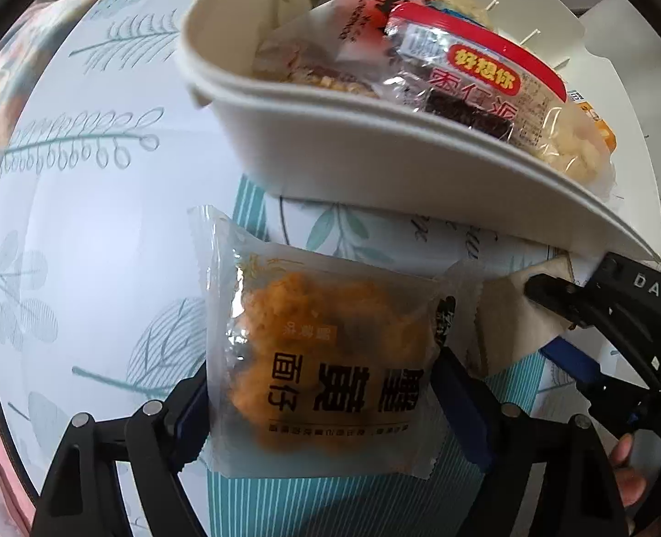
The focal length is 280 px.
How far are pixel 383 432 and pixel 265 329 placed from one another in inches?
2.29

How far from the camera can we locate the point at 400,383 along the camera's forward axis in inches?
3.60

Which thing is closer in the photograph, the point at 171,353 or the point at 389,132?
the point at 389,132

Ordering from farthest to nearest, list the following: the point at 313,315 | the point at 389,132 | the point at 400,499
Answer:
1. the point at 400,499
2. the point at 313,315
3. the point at 389,132

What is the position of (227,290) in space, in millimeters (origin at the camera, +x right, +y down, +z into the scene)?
(-32, 7, 83)

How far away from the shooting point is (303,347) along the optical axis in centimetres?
8.0

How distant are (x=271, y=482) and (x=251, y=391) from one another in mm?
58

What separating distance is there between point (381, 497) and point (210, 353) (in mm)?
109

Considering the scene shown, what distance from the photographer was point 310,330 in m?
0.081

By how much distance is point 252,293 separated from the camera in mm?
82

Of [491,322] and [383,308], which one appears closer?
[383,308]

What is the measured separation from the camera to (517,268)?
5.02 inches

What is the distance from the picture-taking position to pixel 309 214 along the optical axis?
108 mm

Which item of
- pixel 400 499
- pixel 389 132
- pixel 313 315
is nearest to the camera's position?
pixel 389 132

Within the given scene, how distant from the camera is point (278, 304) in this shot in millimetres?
80

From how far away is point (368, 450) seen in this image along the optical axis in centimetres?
8.9

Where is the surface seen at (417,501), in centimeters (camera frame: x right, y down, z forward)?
(4.7, 12.4, 10.8)

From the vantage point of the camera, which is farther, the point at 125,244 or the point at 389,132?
the point at 125,244

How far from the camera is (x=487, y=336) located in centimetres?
11.9

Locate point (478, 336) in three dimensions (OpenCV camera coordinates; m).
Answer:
(0.071, 0.032, 0.119)

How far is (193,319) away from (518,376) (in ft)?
0.533

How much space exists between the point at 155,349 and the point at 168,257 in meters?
0.035
